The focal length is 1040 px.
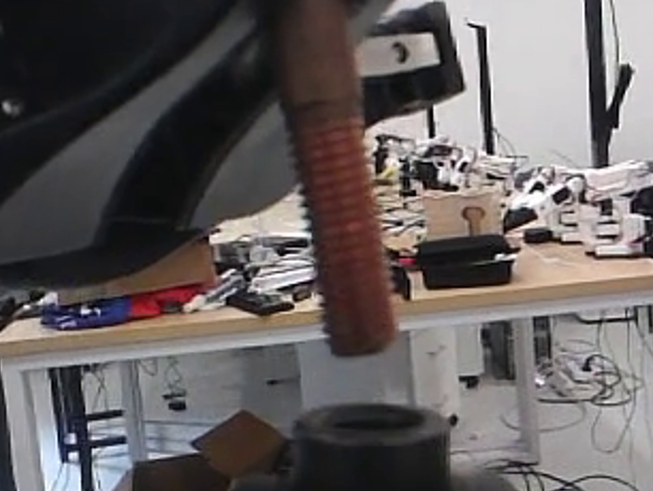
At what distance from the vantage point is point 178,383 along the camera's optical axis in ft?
12.194

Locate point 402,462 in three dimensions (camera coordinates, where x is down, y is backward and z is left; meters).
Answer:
(0.022, -0.106, -0.008)

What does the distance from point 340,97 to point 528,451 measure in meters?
3.086

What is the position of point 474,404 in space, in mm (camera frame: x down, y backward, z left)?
(545, -3555, -508)

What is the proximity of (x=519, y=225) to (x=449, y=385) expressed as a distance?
54.02 inches

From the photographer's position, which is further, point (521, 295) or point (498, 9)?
point (498, 9)

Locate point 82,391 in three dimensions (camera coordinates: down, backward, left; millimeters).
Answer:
(419, -3028, 699)

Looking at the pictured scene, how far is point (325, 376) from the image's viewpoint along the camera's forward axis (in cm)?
314.8

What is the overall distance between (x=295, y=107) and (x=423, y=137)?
4.564 m

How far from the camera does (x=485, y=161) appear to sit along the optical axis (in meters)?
3.182

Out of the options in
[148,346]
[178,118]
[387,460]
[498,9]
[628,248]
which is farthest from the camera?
[498,9]

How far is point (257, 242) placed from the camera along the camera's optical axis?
248.0 cm

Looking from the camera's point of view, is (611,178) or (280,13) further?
(611,178)

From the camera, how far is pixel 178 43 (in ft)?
0.399

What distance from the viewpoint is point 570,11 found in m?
4.690

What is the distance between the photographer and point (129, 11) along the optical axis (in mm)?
128

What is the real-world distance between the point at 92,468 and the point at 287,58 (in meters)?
3.147

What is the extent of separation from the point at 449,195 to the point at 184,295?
0.539 metres

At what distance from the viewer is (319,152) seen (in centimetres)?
11.4

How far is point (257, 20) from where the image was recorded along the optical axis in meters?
0.114

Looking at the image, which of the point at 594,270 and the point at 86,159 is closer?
the point at 86,159

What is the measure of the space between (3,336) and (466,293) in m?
0.804

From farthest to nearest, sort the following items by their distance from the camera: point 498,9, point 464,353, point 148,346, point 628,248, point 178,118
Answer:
point 498,9, point 464,353, point 628,248, point 148,346, point 178,118
